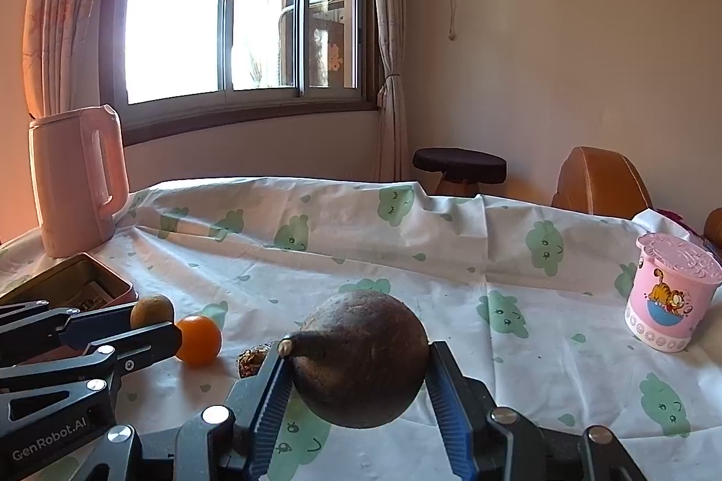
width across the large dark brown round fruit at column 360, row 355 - 0.044 m
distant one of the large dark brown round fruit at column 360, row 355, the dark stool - the dark stool
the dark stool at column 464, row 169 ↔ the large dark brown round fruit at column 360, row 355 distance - 1.920 m
